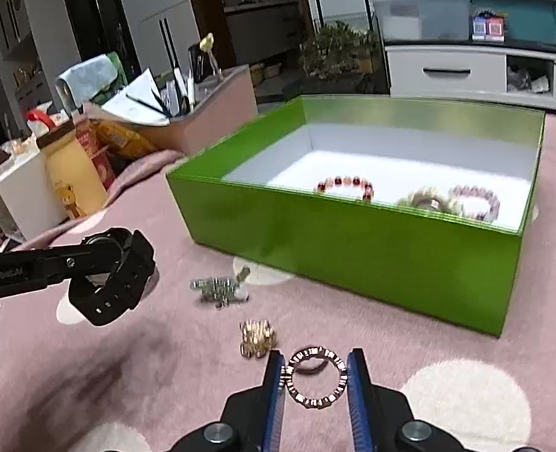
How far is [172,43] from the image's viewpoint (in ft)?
8.89

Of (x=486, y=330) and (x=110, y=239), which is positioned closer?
(x=486, y=330)

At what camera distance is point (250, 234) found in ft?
0.92

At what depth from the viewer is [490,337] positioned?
0.599ft

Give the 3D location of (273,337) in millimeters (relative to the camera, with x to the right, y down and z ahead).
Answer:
(-3, 68, 221)

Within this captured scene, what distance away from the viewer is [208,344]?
23.8cm

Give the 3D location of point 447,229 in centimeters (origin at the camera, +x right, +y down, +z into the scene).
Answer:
(8.1, 0.1, 16.6)

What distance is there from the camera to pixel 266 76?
11.388ft

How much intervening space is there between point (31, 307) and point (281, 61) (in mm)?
3809

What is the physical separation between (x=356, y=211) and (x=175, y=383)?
0.15 m

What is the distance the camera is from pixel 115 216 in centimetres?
46.7

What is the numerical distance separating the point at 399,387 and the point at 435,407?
23 mm

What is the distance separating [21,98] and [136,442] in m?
4.82

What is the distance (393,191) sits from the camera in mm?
340

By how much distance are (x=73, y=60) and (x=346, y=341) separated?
13.621ft

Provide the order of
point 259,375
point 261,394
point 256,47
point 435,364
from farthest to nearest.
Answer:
point 256,47
point 259,375
point 435,364
point 261,394

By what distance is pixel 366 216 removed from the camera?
7.72 inches

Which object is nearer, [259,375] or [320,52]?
[259,375]

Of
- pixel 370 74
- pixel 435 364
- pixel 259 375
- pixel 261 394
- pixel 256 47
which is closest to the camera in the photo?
pixel 261 394

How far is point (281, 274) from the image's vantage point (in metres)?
0.28

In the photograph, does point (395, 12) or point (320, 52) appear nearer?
point (395, 12)

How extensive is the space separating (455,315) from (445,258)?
4.2 cm

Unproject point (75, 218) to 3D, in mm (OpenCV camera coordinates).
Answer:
(-301, -18, 493)
